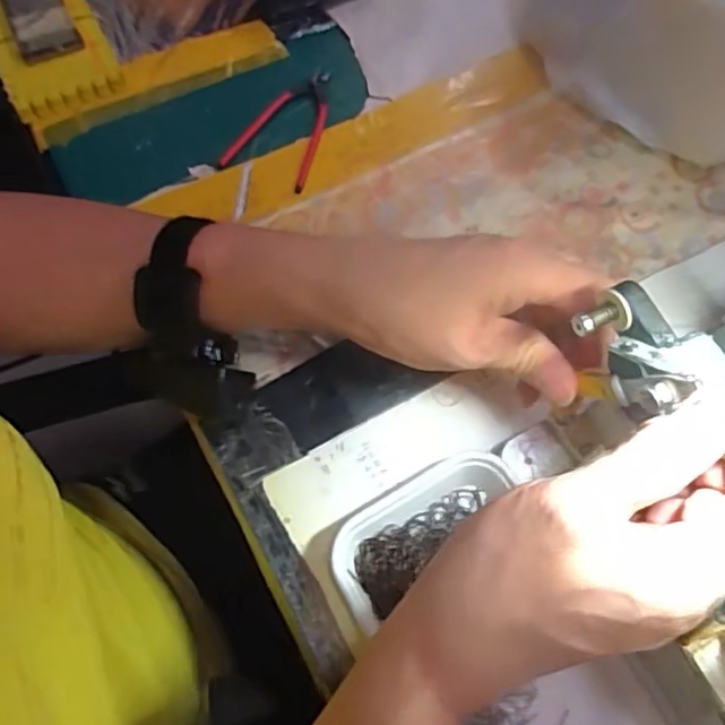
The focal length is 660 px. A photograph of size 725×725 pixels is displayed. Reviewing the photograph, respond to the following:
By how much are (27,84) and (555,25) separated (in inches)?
15.98

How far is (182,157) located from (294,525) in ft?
0.908

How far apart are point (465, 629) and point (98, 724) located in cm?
20.5

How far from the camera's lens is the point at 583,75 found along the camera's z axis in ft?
1.672

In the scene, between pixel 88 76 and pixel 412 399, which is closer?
pixel 412 399

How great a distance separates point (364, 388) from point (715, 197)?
1.036ft

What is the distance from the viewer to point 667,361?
0.271m

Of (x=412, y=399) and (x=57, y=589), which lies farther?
(x=412, y=399)

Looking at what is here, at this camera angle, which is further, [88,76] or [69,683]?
[88,76]

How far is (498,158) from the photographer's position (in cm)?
49.8

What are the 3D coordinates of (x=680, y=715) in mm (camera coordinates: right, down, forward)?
(143, 158, 307)

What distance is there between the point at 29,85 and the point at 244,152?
167 millimetres

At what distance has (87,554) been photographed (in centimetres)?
36.6

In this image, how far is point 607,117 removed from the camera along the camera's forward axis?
20.19 inches

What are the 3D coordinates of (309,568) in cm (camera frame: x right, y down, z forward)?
(-2.8, 10.9, 36.4)

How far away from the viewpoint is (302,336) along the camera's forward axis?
41.7 centimetres

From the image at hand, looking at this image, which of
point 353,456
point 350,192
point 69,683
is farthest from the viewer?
point 350,192

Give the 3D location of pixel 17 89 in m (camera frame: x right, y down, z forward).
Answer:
(-0.253, -0.201, 0.479)

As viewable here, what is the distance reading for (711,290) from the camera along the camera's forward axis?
1.480 feet

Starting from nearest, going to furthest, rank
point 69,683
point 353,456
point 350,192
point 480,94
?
point 69,683
point 353,456
point 350,192
point 480,94

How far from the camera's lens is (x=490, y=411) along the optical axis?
1.306 feet

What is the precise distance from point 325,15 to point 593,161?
0.264 metres

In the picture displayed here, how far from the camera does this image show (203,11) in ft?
1.841
